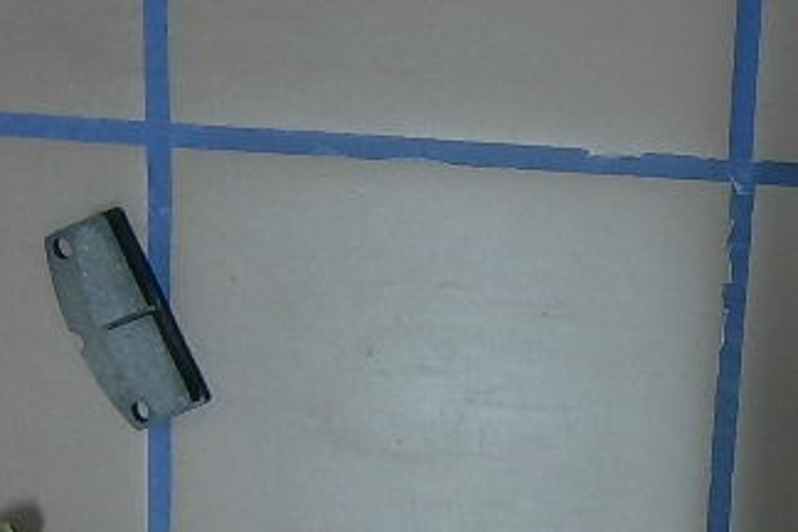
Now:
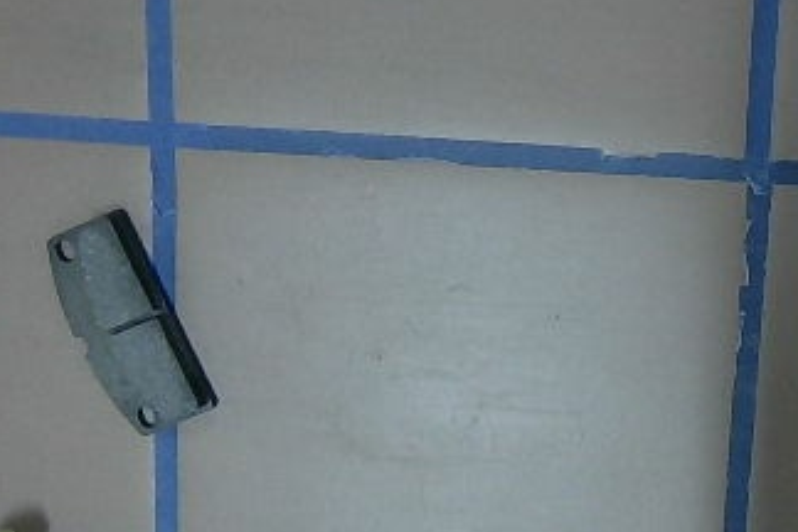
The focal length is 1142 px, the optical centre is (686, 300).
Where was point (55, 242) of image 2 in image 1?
[52, 240]
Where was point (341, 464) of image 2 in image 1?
[331, 459]
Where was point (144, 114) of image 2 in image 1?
[140, 114]
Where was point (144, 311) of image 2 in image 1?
[139, 307]
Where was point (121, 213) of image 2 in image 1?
[118, 211]
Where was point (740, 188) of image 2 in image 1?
[723, 188]
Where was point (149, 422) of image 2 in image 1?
[142, 417]
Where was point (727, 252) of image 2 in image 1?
[711, 251]
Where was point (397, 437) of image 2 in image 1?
[387, 432]
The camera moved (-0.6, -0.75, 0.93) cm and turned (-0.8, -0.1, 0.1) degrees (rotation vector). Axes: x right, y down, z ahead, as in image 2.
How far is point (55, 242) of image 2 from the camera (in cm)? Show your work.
In image 1: (52, 240)
Lens distortion: small
Corrected for the turn = (52, 240) rotated by (0.8, 0.1, -0.1) degrees = (54, 225)
Disparity in y = 225 - 242 = -17 px
Pixels from centre = 225 - 300 = -75 px
Depth = (focal length * move down - pixels from centre * move ahead) / disparity = (1142 * (-0.75) - (-75) * 0.93) / (-17) = (-856.5 - (-69.75)) / (-17) = -786.75 / (-17) = 46.3 cm
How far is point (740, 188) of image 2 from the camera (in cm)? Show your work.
In image 1: (723, 188)
Lens distortion: small
Corrected for the turn = (723, 188) rotated by (0.8, 0.1, -0.1) degrees = (725, 172)
Disparity in y = 172 - 188 = -16 px
Pixels from centre = 172 - 300 = -128 px
Depth = (focal length * move down - pixels from centre * move ahead) / disparity = (1142 * (-0.75) - (-128) * 0.93) / (-16) = (-856.5 - (-119.04)) / (-16) = -737.46 / (-16) = 46.1 cm
